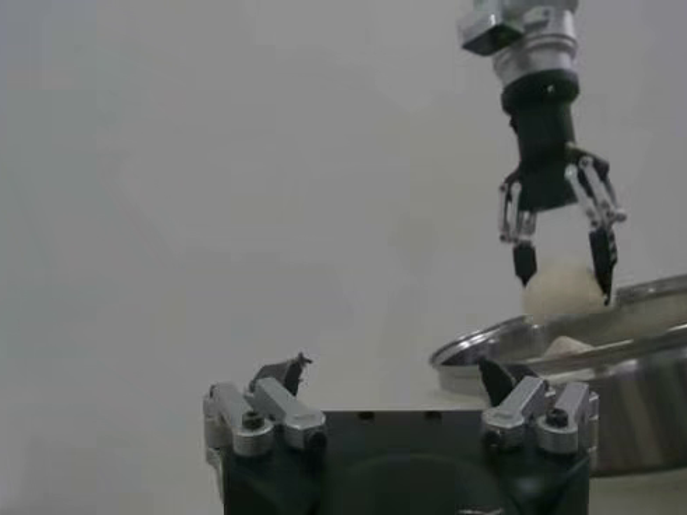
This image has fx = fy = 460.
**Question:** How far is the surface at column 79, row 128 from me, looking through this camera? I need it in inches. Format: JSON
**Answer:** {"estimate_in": 27.0}

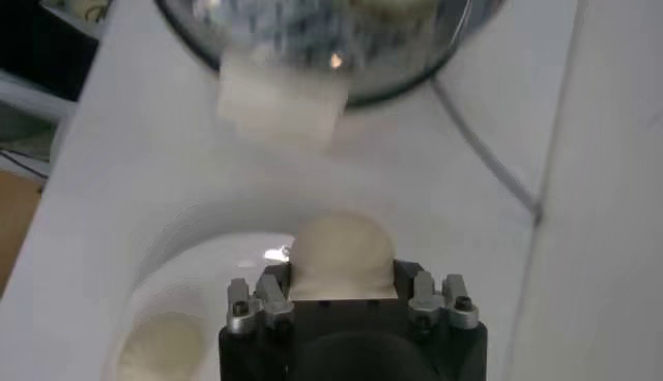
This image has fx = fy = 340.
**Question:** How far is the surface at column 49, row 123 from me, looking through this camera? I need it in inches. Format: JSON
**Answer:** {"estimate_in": 38.0}

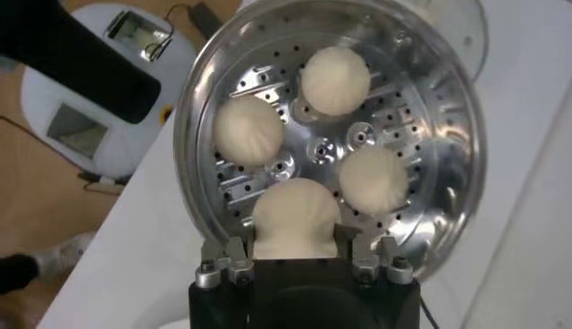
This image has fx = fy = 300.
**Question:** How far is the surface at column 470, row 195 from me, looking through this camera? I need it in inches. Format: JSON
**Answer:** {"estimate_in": 10.6}

